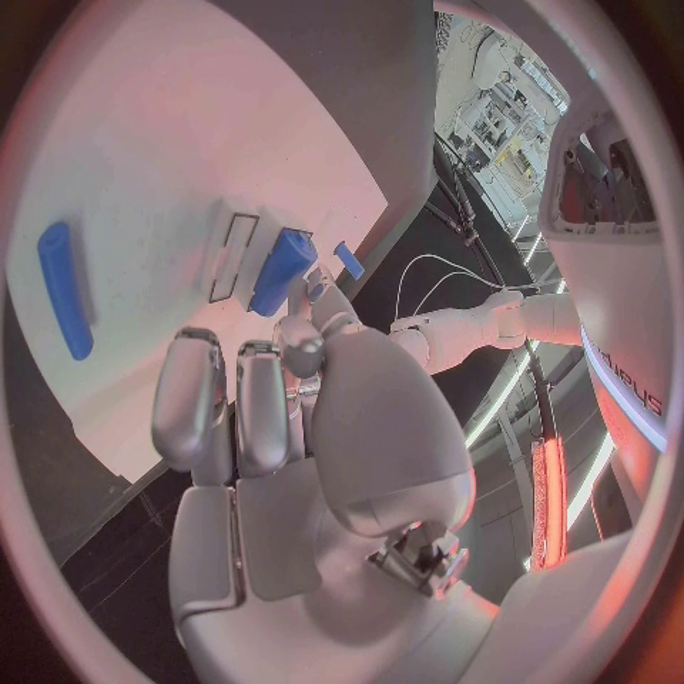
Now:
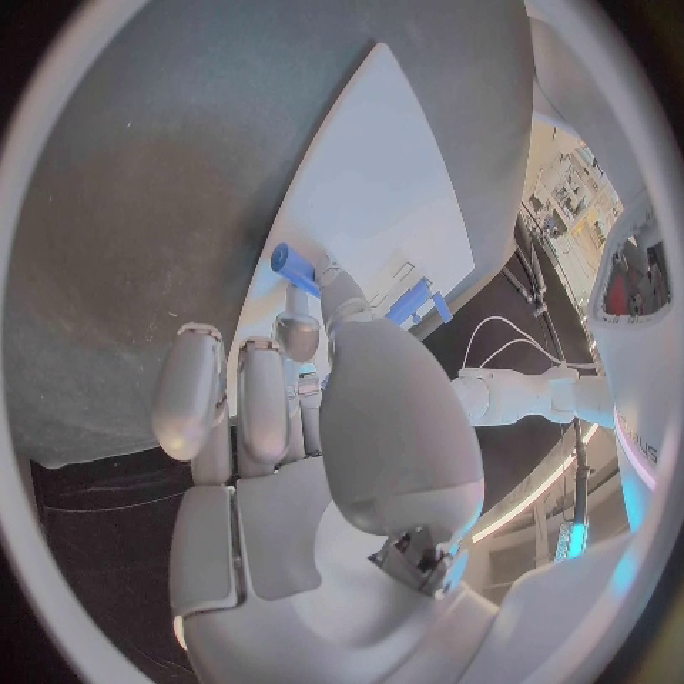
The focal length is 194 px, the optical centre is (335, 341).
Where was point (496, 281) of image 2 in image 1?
[420, 217]
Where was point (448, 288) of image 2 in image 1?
[356, 238]
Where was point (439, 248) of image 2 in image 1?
[313, 186]
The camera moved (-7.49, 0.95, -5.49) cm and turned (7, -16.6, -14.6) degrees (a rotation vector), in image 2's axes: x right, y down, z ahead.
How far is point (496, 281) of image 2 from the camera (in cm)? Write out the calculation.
Same point in image 1: (420, 217)
Lens distortion: too large to triangulate
Depth by eye ≈ 56.3 cm
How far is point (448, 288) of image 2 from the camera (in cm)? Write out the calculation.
Same point in image 1: (356, 238)
Lens distortion: too large to triangulate
Depth by eye ≈ 33.1 cm
